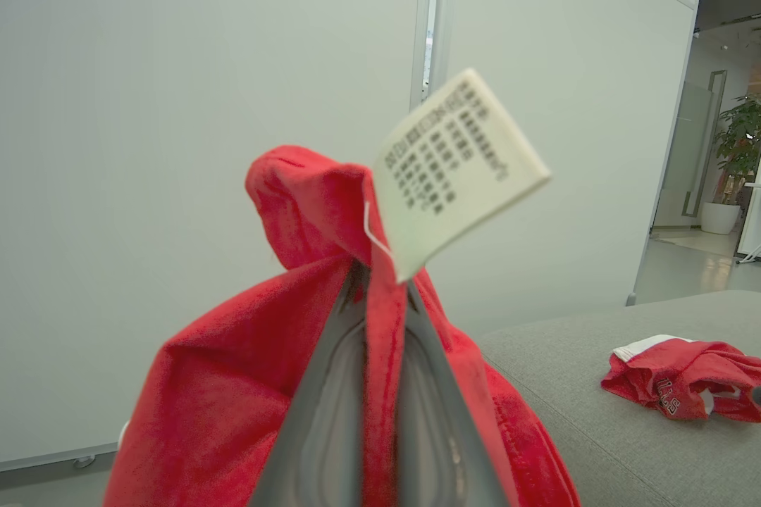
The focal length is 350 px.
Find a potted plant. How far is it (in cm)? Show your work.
Pixel: (745, 138)
Opposite edges: (723, 233), (748, 95)
Span in the image = √((748 − 723)² + (233 − 95)²) = 140 px
Actual span ≈ 141.8 cm
Distance = focal length × actual span / span in the image = 350 × 141.8 / 140 = 354.5 cm
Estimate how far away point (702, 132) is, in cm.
346.3
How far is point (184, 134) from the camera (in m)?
0.586
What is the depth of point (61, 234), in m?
0.547
